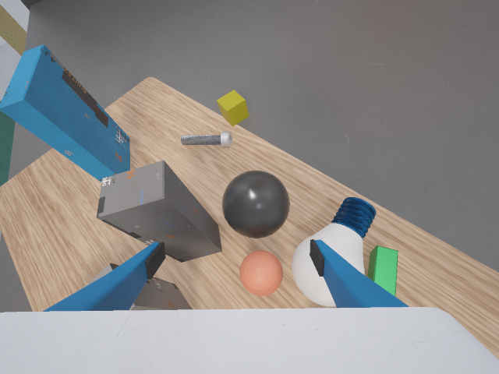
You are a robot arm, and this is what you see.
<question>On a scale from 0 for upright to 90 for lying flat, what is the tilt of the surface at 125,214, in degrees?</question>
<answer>0°</answer>
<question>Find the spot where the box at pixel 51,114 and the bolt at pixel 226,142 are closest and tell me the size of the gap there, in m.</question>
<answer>0.07 m</answer>
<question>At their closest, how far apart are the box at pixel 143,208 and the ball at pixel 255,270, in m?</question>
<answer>0.03 m</answer>
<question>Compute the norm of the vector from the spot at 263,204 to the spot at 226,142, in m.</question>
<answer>0.11 m</answer>
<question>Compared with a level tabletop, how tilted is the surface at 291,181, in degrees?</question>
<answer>0°</answer>
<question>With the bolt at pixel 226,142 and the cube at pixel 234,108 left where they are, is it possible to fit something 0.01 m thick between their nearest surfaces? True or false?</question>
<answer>True</answer>
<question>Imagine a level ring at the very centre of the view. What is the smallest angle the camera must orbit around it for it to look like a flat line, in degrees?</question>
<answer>58°</answer>
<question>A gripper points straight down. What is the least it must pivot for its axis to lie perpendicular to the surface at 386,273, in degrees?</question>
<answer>0°</answer>
